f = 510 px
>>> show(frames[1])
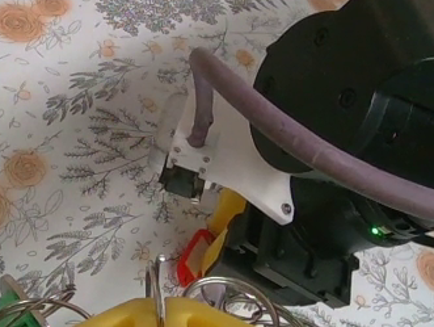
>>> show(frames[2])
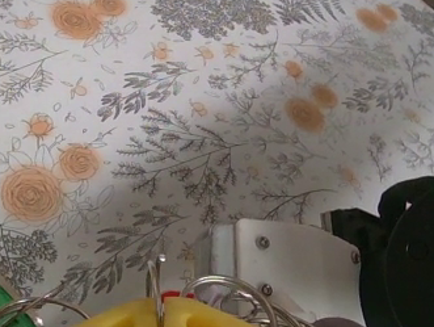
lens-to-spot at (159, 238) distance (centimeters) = 34.5
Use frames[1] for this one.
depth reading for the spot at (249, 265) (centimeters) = 28.5
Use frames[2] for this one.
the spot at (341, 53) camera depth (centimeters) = 56.0
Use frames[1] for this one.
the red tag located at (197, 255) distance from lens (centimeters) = 33.2
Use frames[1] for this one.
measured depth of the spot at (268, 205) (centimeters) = 25.6
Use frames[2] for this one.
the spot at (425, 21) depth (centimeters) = 68.0
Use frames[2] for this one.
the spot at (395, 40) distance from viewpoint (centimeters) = 62.3
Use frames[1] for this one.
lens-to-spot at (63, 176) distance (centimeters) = 34.4
